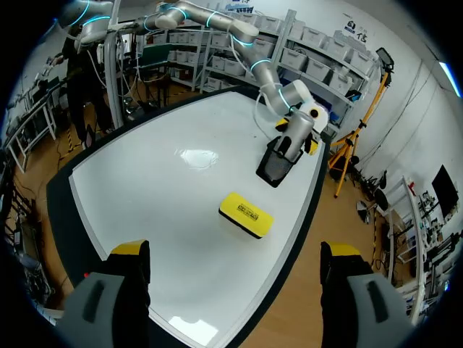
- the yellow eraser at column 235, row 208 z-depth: 300 millimeters.
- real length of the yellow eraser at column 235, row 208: 108 millimeters.
